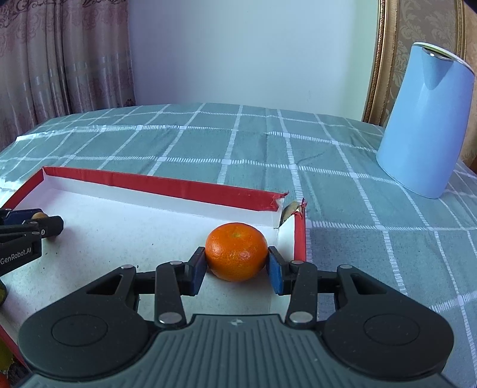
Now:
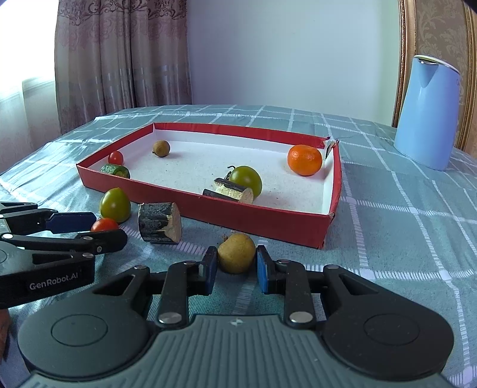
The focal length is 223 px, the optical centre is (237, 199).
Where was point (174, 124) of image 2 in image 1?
[63, 168]
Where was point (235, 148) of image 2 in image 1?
[137, 209]
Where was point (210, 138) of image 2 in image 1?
[105, 192]
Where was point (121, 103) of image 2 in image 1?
[52, 108]
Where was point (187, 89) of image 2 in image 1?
[129, 80]
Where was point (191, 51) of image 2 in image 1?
[133, 37]
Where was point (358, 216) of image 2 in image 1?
hidden
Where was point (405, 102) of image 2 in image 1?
[396, 104]
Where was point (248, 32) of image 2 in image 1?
[195, 11]
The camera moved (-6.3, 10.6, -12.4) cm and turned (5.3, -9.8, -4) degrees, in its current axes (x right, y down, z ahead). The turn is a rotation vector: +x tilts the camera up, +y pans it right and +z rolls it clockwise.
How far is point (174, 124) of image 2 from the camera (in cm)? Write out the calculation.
In image 1: (63, 168)
Lens distortion: too large to triangulate
Estimated depth ≈ 37.7 cm
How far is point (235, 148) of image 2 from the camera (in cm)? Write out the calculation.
In image 1: (137, 209)
Lens distortion: too large to triangulate
Estimated depth ≈ 34.9 cm
